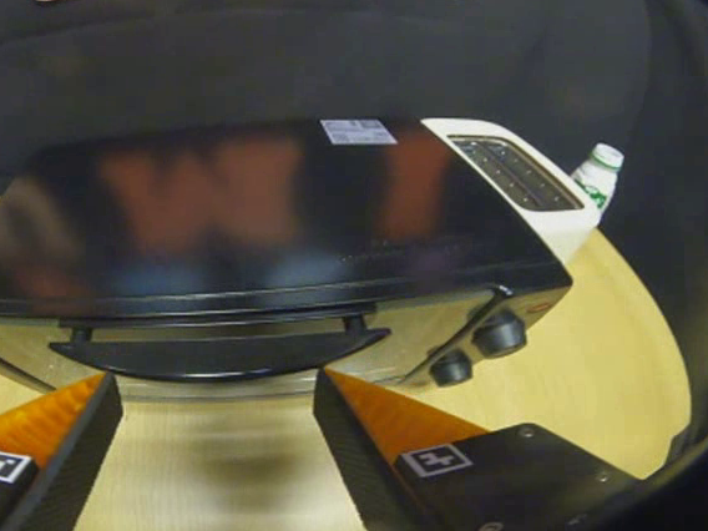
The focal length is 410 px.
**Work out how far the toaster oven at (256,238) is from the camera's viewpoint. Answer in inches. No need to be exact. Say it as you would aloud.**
eight inches

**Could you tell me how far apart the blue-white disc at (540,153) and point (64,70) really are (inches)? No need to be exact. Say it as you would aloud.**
not visible

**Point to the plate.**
plate not visible

